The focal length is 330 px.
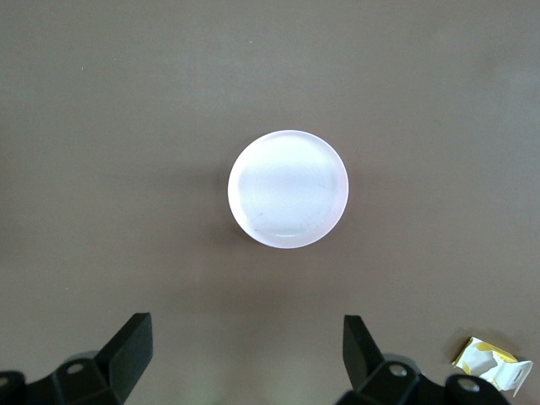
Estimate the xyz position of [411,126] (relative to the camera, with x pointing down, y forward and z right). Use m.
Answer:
(-0.120, 0.506, 0.217)

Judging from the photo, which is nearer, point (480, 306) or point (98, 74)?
point (98, 74)

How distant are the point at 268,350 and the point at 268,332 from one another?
39 mm

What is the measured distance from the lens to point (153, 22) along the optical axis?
450 millimetres

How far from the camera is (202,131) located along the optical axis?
491mm

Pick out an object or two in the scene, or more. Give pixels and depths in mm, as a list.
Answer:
- pink dish (288,188): 516 mm

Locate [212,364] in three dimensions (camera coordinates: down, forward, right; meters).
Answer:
(0.293, 0.595, -0.110)

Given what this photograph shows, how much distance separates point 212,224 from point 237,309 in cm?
16.1

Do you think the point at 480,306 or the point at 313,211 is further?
the point at 480,306

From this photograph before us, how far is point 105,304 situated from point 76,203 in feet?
0.587

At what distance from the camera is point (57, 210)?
0.508m

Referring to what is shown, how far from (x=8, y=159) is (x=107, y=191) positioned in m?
0.149

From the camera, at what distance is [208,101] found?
481mm

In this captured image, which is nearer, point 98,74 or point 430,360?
point 98,74

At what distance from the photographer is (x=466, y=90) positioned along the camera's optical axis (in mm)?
497

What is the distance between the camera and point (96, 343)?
1.875 ft

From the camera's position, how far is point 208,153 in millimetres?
499

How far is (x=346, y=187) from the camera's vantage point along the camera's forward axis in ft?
1.669
